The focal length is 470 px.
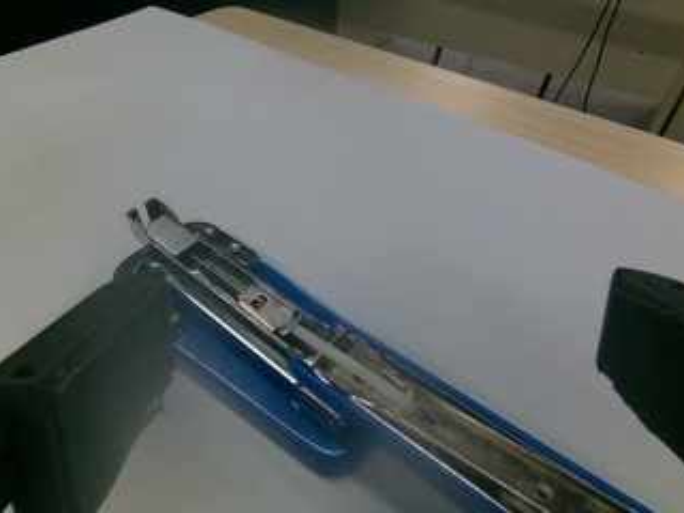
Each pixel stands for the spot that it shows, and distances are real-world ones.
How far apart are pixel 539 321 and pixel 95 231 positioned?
224 millimetres

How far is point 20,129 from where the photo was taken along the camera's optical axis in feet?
1.046

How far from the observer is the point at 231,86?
1.169ft

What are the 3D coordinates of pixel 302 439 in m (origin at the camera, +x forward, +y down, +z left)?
(0.156, 0.061, 0.013)

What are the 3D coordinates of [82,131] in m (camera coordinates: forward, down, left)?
(0.314, -0.085, 0.177)

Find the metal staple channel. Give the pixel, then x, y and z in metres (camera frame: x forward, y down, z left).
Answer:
(319, 345), at (0.157, 0.030, 0.008)

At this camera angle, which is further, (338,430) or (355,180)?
(355,180)

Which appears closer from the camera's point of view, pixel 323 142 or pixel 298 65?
pixel 323 142

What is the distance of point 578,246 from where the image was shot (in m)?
0.230

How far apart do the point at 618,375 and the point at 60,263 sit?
238 millimetres

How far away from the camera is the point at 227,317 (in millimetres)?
177

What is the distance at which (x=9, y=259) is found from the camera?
0.231 m

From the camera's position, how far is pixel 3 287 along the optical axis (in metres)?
0.219

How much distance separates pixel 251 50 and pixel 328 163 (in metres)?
0.183

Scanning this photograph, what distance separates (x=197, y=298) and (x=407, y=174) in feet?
0.485

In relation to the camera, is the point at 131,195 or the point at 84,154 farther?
the point at 84,154

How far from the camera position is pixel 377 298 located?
210mm

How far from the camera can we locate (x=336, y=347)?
155mm
